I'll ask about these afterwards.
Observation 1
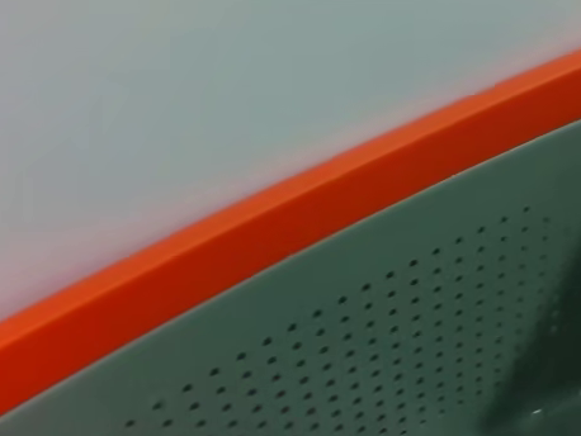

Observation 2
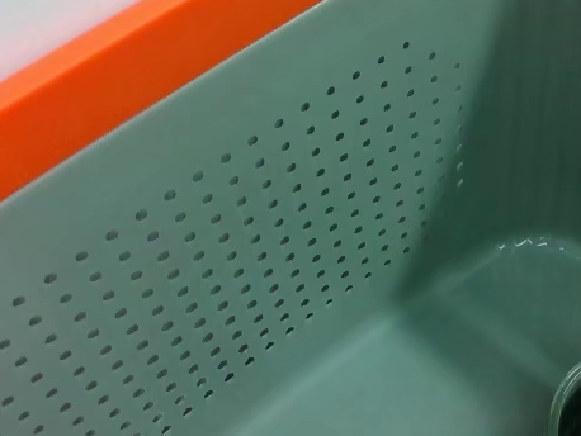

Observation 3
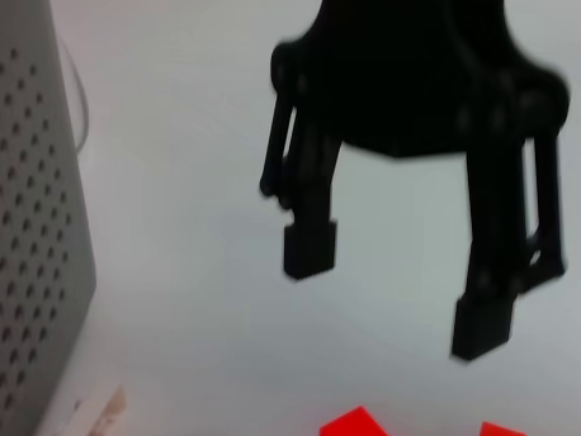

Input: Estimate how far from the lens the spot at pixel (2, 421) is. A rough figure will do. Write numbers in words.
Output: Twenty-five centimetres.
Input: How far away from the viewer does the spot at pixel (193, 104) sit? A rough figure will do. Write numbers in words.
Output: Fifty centimetres.
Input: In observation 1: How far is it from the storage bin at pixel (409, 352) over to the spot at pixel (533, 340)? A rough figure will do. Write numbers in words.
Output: Eight centimetres.
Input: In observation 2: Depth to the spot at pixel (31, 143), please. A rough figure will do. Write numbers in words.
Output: Nineteen centimetres.
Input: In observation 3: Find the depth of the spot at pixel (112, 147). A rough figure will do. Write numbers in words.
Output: Forty-six centimetres.
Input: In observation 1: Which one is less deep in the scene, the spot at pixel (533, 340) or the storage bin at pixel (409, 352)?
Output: The storage bin at pixel (409, 352).
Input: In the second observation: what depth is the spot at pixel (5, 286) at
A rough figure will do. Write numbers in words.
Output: Twenty-one centimetres.
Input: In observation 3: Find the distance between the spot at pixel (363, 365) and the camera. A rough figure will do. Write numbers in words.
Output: Thirty-two centimetres.
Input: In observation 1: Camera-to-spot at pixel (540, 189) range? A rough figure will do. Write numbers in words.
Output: Twenty-nine centimetres.
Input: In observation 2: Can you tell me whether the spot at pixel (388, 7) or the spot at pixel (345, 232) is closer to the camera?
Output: The spot at pixel (388, 7).
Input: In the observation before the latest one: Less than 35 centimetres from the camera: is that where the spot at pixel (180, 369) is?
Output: Yes.
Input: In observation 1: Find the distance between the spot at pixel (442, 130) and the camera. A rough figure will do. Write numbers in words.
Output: Twenty-five centimetres.
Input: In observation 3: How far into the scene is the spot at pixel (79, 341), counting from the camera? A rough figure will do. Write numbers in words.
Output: Thirty-three centimetres.
